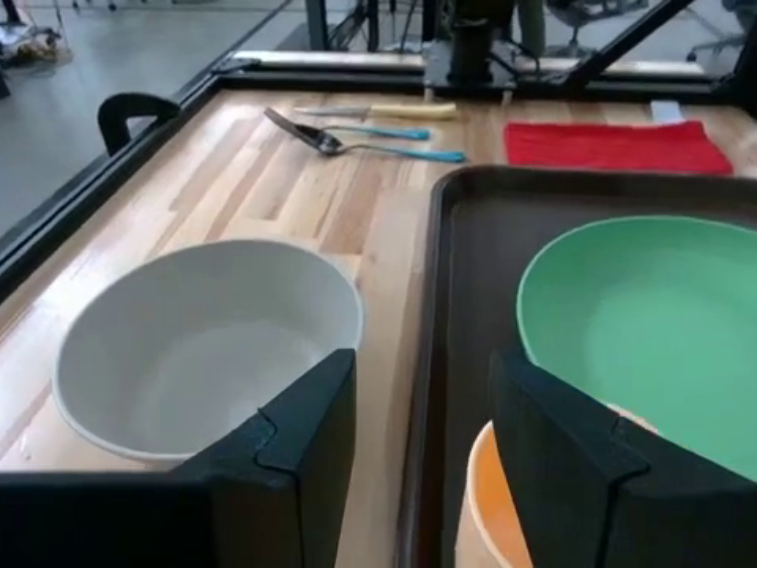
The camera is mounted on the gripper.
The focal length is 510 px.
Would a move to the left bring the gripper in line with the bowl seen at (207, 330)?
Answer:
yep
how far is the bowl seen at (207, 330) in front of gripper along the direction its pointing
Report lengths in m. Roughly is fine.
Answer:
0.24
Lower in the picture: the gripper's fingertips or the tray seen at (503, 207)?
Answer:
the gripper's fingertips
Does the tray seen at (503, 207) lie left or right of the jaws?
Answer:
right
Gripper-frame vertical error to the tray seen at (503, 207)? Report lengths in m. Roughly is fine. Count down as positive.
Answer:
0.04
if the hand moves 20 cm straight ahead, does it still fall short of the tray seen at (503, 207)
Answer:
yep
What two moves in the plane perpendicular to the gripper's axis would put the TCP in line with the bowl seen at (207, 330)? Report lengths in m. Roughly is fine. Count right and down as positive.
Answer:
(-0.14, 0.10)
